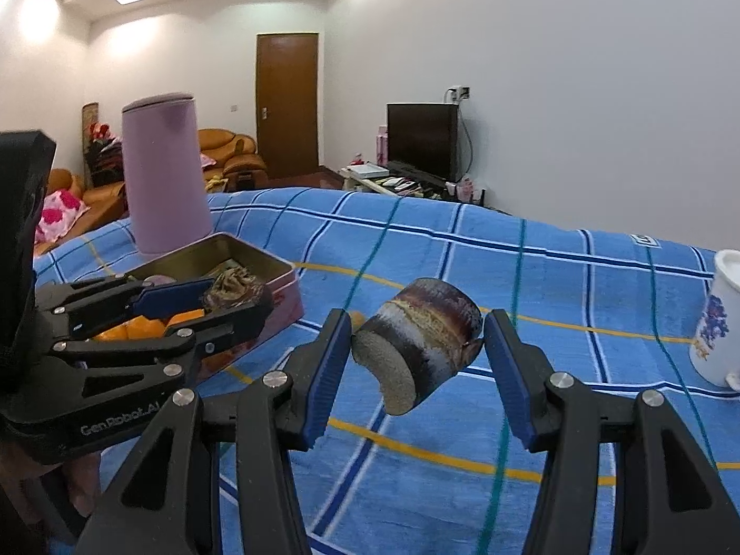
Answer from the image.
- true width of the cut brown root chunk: 4.5 cm
